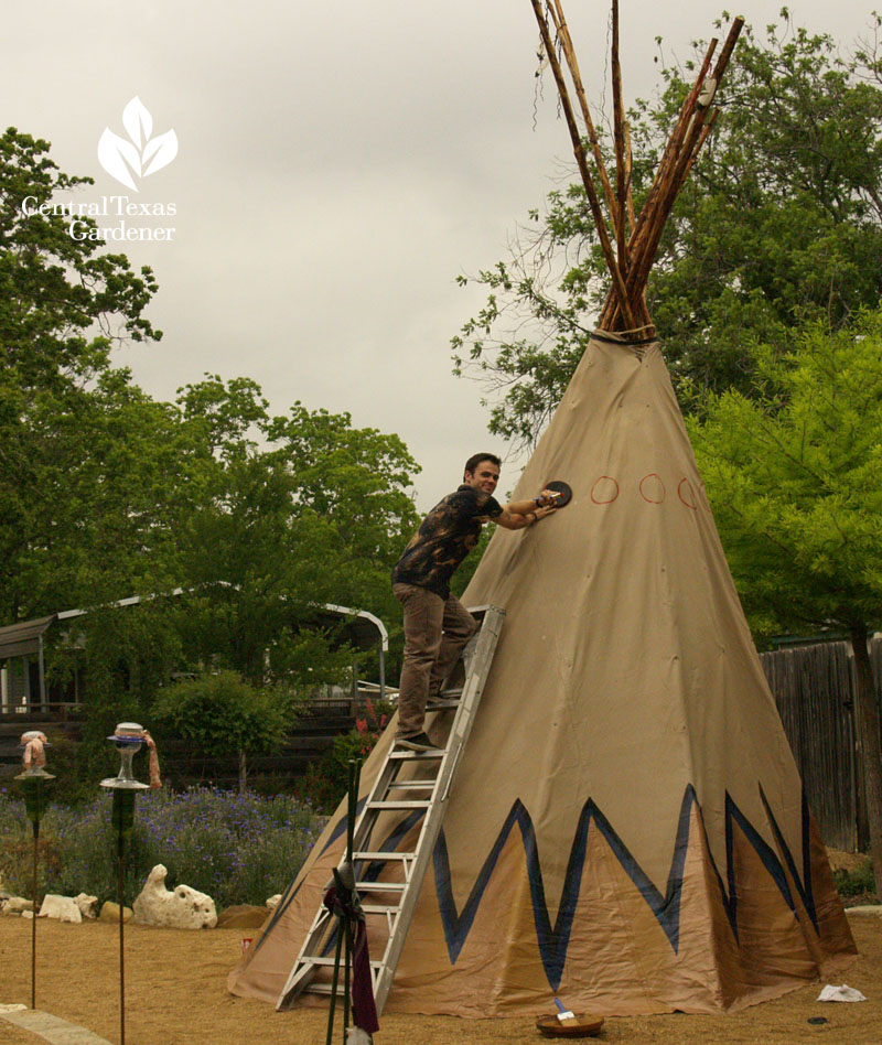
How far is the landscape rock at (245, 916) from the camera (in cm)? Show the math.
Opposite edges: (218, 915), (266, 918)
Real size: about 37.2 cm
Apparent size = sqrt((266 - 218)^2 + (918 - 915)^2) = 48 px
Focal length: about 1210 px
Distance from the camera = focal length * real size / apparent size = 1210 * 37.2 / 48 = 937.8 cm
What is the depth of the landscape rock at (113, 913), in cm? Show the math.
Opposite edges: (99, 910), (133, 917)
Real size: about 27.1 cm
Apparent size = sqrt((133 - 99)^2 + (917 - 910)^2) = 35 px
Distance from the camera = focal length * real size / apparent size = 1210 * 27.1 / 35 = 936.9 cm
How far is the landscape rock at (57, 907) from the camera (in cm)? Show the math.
Opposite edges: (39, 910), (83, 919)
Real size: about 35.7 cm
Apparent size = sqrt((83 - 39)^2 + (919 - 910)^2) = 45 px
Distance from the camera = focal length * real size / apparent size = 1210 * 35.7 / 45 = 959.9 cm
